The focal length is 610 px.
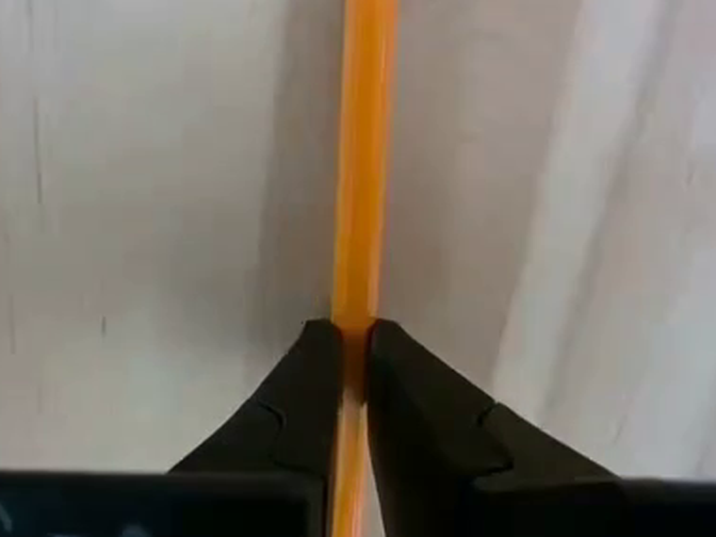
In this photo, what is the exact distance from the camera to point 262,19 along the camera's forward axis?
0.302 feet

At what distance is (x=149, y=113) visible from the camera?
9.3cm

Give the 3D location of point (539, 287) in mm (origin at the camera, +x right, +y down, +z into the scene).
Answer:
(32, 3, 113)

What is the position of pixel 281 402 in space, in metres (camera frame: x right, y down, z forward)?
(-0.009, 0.016, 0.073)

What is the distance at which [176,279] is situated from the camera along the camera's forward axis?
0.101m

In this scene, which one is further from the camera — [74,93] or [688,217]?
[688,217]

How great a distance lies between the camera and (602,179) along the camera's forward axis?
0.359ft

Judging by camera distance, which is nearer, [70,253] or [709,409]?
[70,253]

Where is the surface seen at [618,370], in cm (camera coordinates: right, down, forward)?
(4.8, 1.9, 12.1)

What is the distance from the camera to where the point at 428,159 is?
103 mm

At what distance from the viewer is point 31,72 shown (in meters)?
0.088

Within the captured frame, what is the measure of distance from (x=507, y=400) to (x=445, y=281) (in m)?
0.027

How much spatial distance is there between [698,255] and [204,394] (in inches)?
3.61

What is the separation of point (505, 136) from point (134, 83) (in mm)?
61

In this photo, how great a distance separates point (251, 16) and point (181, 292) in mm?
47

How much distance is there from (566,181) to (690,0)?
3.4 cm

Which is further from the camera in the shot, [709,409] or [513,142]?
[709,409]

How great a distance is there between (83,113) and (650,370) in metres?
0.111

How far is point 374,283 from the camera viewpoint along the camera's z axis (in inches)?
4.07

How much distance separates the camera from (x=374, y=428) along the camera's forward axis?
0.303 feet

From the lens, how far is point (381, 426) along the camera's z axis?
0.287 ft
